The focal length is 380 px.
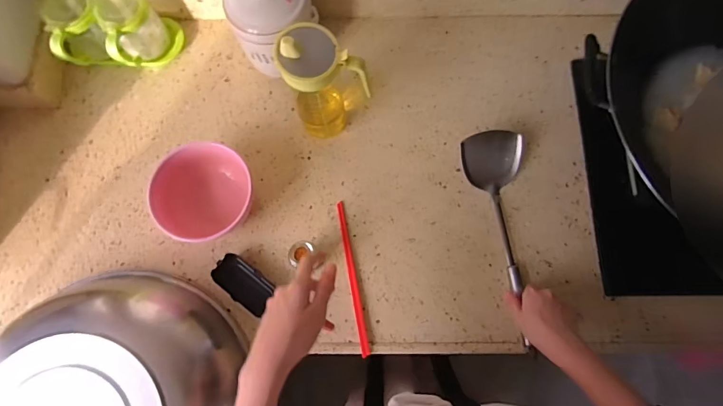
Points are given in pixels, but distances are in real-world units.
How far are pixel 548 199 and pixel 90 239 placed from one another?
760mm

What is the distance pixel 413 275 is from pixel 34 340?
54.8 cm

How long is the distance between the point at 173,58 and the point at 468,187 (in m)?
0.58

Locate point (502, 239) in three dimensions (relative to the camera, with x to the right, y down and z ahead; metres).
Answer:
(0.228, 0.059, 0.616)

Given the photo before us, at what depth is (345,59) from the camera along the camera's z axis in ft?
1.58

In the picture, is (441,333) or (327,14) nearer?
(441,333)

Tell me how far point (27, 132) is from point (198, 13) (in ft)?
1.22

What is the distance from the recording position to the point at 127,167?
0.66 meters

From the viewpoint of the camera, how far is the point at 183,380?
505 mm

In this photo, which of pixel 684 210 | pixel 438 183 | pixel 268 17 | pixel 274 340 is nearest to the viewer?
pixel 274 340

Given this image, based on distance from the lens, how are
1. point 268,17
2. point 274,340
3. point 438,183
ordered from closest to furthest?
1. point 274,340
2. point 268,17
3. point 438,183

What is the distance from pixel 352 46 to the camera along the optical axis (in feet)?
2.27

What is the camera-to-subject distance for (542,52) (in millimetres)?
699

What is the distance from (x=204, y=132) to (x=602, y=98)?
0.61m

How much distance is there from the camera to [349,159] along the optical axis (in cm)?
65.4

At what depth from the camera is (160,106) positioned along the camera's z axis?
0.68 meters

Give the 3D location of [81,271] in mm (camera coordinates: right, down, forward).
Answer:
(-451, 111, 616)

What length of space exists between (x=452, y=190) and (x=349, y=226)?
18.1 cm

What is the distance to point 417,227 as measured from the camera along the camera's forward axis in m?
0.63

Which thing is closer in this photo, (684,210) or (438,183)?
(438,183)

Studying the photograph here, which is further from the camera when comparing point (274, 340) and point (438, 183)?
point (438, 183)

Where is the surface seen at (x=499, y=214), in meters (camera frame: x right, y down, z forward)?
(0.226, 0.018, 0.627)

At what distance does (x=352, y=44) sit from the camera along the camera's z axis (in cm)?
69.3
